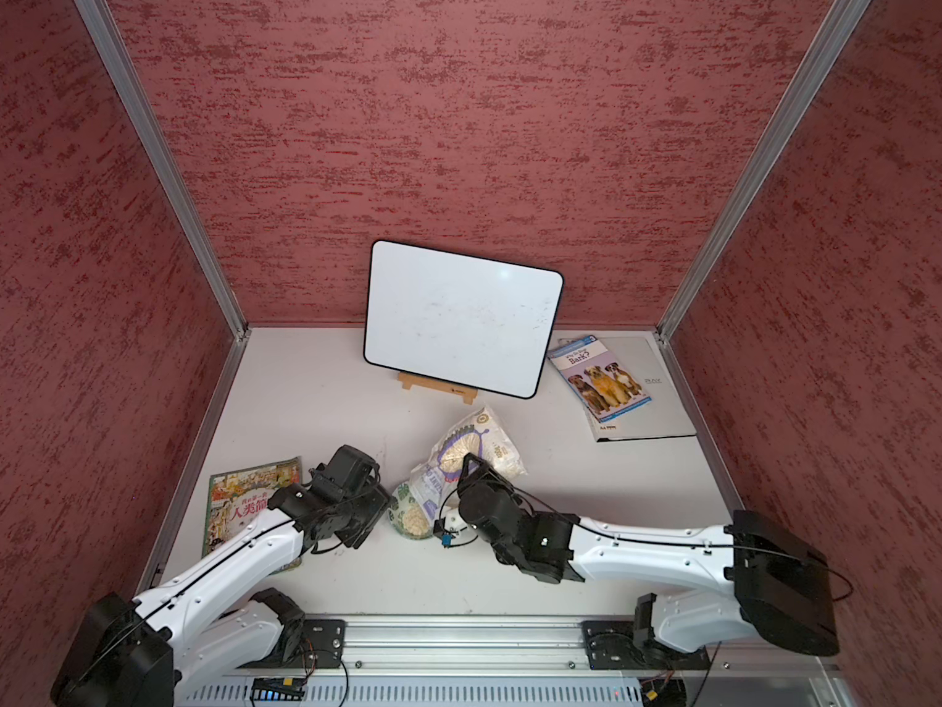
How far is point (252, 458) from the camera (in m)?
0.980
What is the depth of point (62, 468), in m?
0.673
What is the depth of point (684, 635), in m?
0.593
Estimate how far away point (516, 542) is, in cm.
59.1
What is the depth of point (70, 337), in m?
0.691
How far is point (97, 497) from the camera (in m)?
0.746
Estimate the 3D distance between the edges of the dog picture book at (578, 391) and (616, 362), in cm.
13.4
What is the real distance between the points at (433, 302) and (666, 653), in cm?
73.4
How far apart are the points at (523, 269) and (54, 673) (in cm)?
103.0
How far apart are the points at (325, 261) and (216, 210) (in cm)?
25.9
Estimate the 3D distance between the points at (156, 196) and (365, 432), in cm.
65.1
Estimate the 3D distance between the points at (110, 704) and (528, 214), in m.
1.021
